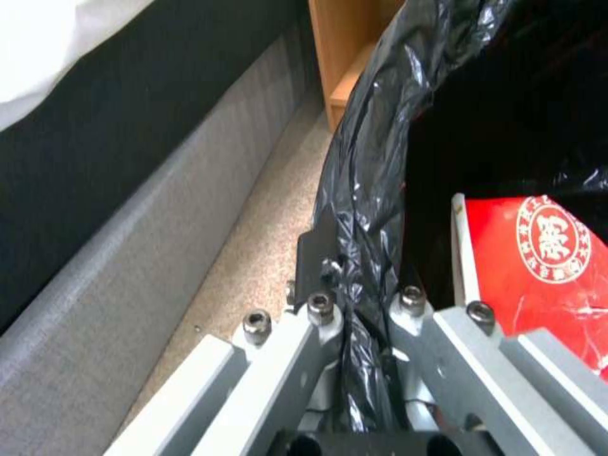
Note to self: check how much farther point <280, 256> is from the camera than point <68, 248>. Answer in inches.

7.9 inches

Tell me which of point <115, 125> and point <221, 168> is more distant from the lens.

point <221, 168>

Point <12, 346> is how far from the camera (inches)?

12.9 inches

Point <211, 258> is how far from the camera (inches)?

22.9 inches

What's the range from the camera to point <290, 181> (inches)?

26.5 inches

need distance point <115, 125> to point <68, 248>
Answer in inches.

4.9 inches

